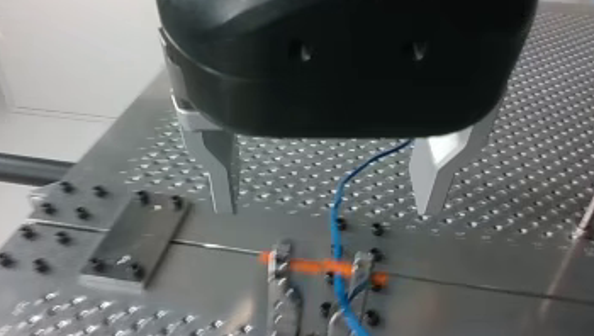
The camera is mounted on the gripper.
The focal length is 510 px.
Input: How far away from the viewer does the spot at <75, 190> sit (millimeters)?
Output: Roughly 451mm.
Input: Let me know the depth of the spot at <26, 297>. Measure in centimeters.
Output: Roughly 35.4cm.
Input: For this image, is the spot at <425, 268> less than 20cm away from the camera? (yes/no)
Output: No.
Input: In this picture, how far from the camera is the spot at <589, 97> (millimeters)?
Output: Roughly 632mm.
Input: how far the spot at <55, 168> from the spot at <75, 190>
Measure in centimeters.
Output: Roughly 9.1cm.
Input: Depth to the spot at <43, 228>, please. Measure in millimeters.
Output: Roughly 411mm.
